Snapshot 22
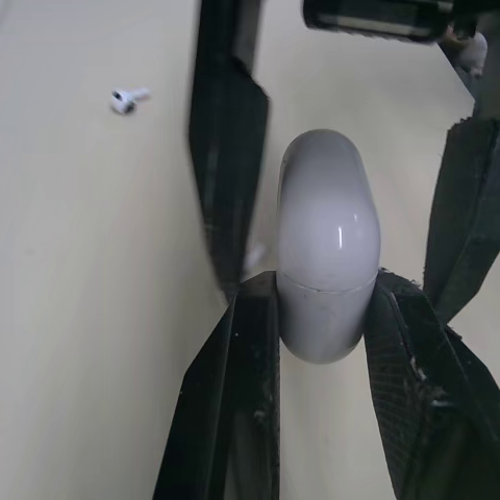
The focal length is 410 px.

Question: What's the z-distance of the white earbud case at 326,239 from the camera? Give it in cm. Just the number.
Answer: 7.5

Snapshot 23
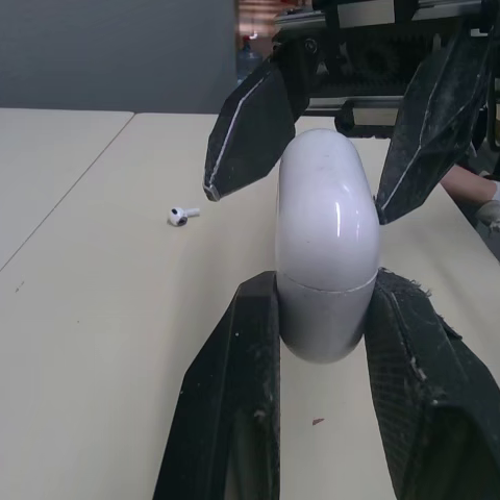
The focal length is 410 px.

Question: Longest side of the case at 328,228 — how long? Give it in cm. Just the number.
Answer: 5.2

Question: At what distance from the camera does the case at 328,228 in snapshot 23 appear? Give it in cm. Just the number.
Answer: 7.5

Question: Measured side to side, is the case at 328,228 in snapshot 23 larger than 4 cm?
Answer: No.

